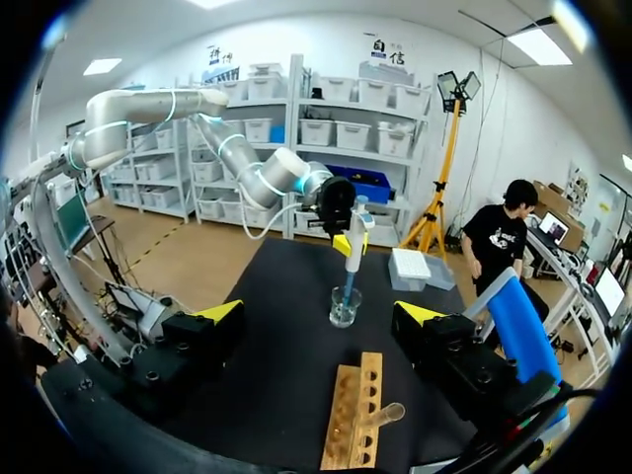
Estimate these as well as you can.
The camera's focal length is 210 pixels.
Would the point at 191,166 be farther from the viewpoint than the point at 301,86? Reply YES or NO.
YES
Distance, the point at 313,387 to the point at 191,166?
Around 2.33 metres.
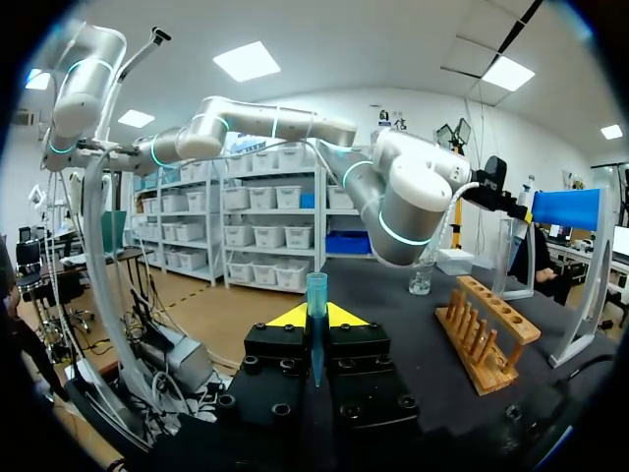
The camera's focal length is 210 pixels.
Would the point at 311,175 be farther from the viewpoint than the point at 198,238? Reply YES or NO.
NO
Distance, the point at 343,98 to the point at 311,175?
Around 1.19 metres.
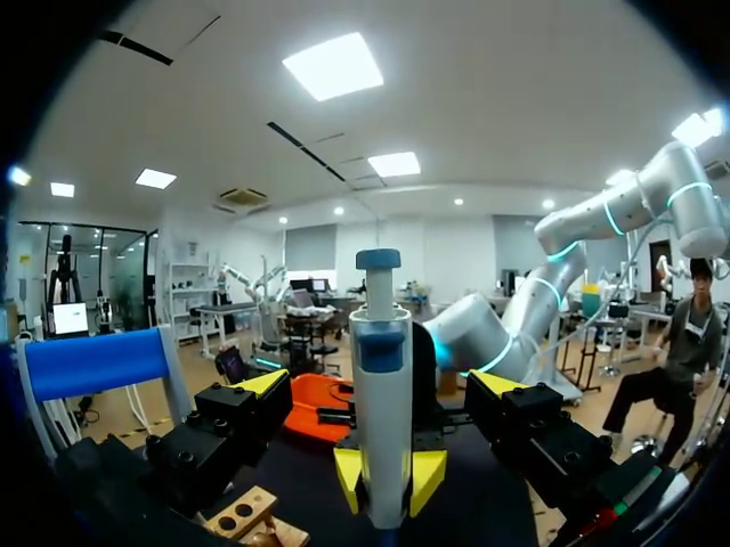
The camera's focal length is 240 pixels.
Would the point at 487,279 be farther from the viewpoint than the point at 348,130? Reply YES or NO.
YES
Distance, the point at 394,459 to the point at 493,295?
Around 5.37 metres.
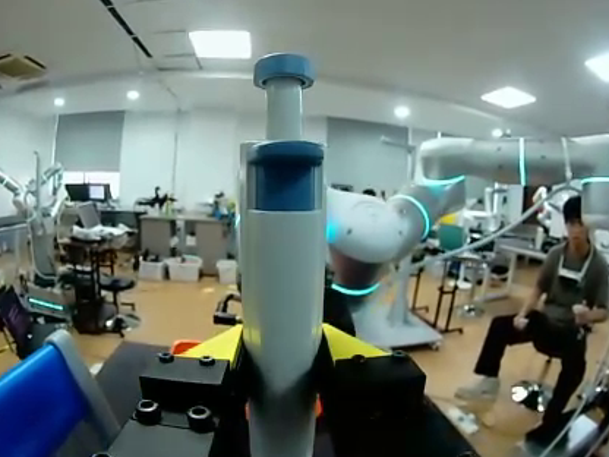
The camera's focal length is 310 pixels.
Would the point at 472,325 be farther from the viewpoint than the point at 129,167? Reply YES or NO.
NO
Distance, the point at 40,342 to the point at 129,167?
Around 4.52 metres.
